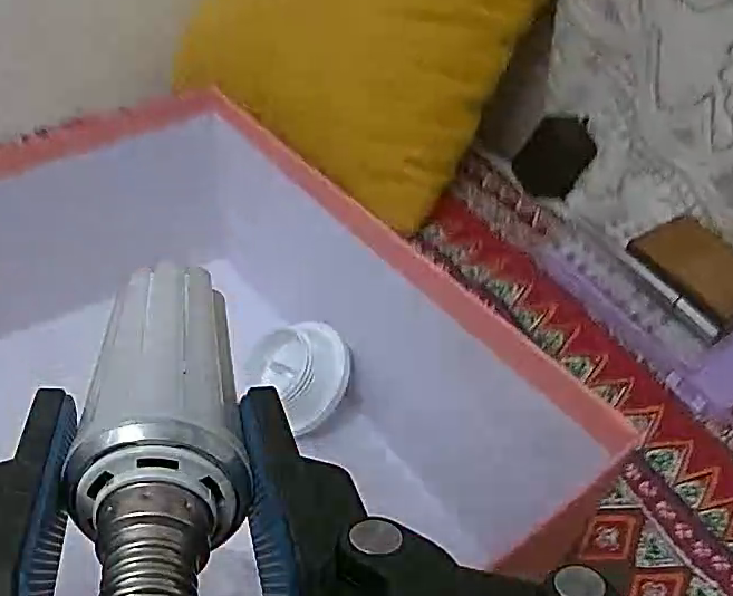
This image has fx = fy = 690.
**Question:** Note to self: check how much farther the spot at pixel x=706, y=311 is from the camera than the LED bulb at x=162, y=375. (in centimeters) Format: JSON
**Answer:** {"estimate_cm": 29.6}

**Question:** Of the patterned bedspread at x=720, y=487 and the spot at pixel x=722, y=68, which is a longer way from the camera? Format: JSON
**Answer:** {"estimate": "spot at pixel x=722, y=68"}

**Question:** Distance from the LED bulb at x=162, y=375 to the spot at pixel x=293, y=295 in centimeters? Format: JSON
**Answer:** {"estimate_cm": 26.5}

